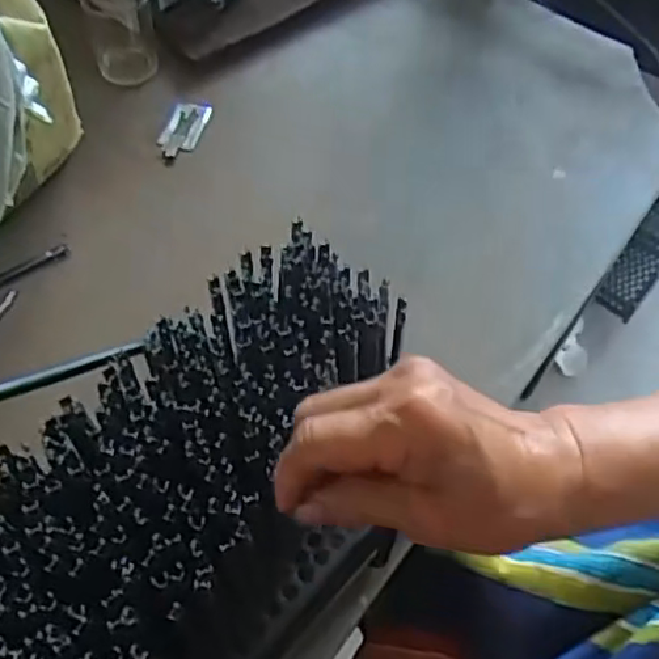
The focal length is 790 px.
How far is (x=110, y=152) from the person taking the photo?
2.176ft

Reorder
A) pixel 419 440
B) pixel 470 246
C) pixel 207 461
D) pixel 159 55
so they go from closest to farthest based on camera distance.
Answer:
pixel 419 440
pixel 207 461
pixel 470 246
pixel 159 55

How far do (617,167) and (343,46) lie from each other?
263mm

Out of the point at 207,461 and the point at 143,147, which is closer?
the point at 207,461

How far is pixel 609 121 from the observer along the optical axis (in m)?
0.691

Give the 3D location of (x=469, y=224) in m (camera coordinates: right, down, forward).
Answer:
(0.110, -0.083, 0.625)

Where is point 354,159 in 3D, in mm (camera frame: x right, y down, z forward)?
(20, -139, 648)

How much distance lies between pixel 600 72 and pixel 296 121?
291 mm

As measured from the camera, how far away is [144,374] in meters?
0.373

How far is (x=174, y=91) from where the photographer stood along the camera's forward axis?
2.295 feet

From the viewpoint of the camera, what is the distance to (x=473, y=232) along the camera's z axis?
24.53 inches

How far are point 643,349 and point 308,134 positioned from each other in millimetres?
787

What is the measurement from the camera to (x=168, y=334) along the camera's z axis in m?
0.386

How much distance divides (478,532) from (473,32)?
580 millimetres

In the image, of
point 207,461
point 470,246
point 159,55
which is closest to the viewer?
point 207,461

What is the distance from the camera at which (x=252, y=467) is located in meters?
0.344

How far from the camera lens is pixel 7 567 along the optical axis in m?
0.313

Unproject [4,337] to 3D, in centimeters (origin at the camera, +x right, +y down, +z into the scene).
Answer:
(-23.4, 0.6, 56.2)

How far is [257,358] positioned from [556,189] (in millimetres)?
376

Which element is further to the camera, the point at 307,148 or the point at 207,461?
the point at 307,148

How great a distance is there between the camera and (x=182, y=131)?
67.5 centimetres

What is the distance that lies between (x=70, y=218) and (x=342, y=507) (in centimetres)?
40.3
